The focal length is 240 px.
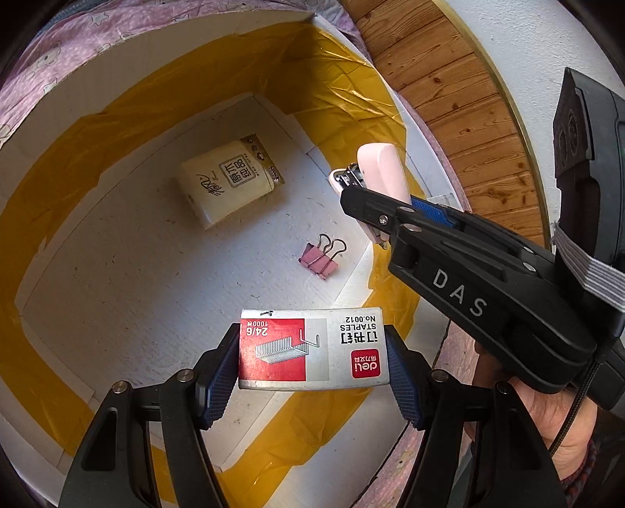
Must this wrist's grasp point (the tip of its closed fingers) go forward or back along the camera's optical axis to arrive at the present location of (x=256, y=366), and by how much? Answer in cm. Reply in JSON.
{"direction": "back", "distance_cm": 3.3}

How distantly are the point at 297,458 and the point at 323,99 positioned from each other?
0.28 meters

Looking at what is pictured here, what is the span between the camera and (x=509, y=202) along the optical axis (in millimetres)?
421

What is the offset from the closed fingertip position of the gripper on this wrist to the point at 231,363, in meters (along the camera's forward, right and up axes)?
(-0.040, -0.034, -0.007)

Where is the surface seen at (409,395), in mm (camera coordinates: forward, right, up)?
(72, 35, -47)

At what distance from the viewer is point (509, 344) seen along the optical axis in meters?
0.05

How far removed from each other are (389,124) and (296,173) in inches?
4.08

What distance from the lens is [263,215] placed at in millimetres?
203

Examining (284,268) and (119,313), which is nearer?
(119,313)

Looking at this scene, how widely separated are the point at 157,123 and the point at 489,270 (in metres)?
0.20

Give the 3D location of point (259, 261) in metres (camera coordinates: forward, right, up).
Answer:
(0.198, -0.044, 0.003)

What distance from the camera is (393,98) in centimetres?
14.3

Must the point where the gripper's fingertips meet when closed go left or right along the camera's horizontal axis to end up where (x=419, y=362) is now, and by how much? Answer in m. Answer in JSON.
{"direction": "right", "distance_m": 0.043}

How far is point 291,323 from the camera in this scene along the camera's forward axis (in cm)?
10.6

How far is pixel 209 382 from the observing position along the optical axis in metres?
0.07

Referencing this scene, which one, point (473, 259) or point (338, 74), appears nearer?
point (473, 259)

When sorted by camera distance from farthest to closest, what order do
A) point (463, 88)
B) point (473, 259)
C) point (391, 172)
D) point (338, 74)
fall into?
point (463, 88) → point (338, 74) → point (391, 172) → point (473, 259)

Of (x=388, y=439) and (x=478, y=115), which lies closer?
(x=388, y=439)

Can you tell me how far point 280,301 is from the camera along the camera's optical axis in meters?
0.21

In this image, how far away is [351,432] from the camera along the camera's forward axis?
12.2cm

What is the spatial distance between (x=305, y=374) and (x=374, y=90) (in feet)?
0.64

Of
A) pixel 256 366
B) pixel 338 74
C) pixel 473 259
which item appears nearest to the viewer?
pixel 473 259

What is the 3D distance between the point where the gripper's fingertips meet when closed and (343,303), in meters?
0.11

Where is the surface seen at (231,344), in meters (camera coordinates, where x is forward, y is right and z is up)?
(0.097, -0.035, -0.034)

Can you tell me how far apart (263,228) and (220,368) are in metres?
0.14

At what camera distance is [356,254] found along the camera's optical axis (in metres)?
0.26

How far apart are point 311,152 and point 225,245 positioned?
0.433 ft
